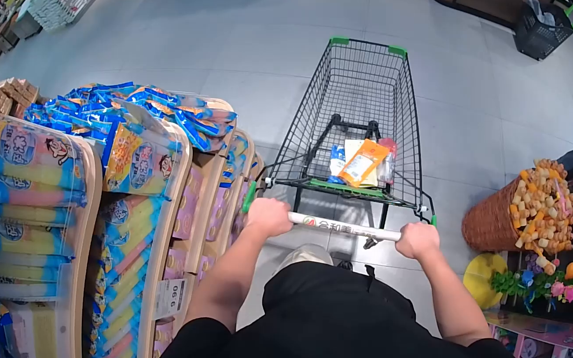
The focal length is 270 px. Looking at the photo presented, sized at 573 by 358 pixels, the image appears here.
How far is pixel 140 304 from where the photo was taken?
2.119 ft

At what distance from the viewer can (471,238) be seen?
137.2cm

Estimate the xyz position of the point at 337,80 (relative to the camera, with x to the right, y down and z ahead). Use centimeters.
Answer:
(24.3, -47.8, 123.5)

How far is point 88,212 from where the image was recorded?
1.420ft

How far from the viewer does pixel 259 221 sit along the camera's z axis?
65.4 centimetres

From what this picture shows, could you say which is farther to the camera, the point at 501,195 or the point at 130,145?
the point at 501,195

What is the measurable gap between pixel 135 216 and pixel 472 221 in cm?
171.5

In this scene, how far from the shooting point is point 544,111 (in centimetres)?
153.0

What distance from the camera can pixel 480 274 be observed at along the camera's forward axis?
1285mm

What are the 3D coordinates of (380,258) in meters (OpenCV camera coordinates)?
(0.578, 0.506, 1.572)

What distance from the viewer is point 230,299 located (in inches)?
17.59

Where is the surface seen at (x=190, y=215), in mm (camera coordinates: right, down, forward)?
(-350, 135, 927)

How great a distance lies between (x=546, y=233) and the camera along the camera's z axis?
2.357ft

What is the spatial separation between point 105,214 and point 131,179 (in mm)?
137

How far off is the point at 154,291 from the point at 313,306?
1.695 feet

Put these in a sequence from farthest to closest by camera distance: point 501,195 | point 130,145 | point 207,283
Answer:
point 501,195
point 130,145
point 207,283

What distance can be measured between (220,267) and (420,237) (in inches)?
18.25

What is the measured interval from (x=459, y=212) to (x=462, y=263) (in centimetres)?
34.9

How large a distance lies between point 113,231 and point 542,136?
9.153 ft

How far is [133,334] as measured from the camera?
0.609 meters

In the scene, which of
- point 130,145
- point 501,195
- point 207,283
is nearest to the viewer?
point 207,283
